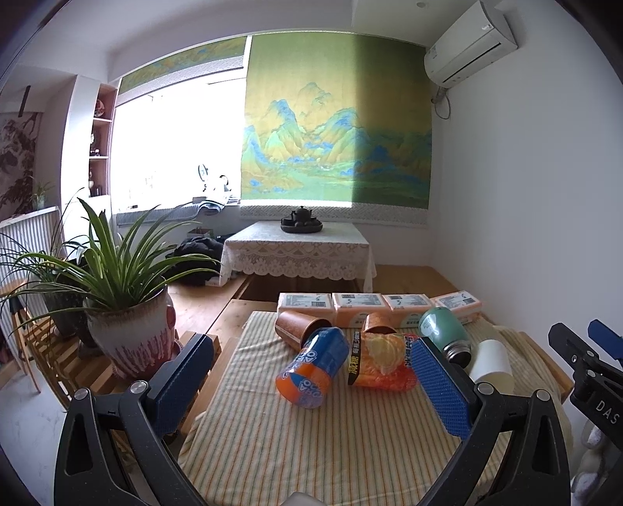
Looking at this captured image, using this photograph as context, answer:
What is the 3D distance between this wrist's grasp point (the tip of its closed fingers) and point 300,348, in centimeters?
25.3

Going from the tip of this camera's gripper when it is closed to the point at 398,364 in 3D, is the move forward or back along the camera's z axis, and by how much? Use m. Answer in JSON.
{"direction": "forward", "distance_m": 0.147}

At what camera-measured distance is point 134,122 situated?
2038 millimetres

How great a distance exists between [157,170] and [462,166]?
315.8 centimetres

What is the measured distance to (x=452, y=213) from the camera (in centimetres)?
152.3

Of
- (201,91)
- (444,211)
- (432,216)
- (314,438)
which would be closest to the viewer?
(314,438)

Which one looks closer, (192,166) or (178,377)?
(178,377)

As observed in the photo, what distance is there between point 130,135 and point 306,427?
3462mm

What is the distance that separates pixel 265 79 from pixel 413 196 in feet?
4.934

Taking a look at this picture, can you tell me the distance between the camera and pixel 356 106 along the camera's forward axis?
4.955 ft

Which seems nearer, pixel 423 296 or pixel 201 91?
pixel 423 296

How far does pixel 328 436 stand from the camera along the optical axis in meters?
0.240

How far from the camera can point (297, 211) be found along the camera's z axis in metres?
1.365

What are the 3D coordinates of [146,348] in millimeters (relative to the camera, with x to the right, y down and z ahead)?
(-241, 122, 270)

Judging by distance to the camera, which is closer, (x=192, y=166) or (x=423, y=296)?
(x=423, y=296)

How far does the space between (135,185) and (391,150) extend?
285.2 cm

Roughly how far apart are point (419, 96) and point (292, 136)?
43.38 inches

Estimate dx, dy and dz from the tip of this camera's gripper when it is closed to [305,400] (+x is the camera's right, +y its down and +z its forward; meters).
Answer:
(-0.009, 0.142, 0.146)

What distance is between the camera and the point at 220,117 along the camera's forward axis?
2.158 meters

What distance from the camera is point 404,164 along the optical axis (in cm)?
164.4

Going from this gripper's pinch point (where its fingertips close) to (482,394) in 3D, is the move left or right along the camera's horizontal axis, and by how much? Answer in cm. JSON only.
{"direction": "right", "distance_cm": 5.9}

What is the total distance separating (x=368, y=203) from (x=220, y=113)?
194.8 centimetres

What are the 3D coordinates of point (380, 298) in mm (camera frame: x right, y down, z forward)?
(150, 75, 516)

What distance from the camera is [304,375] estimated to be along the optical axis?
0.880 ft

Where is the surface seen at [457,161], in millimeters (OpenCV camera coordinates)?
(1038, -739, 1369)

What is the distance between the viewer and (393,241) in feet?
6.054

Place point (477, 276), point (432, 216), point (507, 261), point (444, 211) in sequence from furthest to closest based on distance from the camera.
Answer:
point (432, 216)
point (444, 211)
point (477, 276)
point (507, 261)
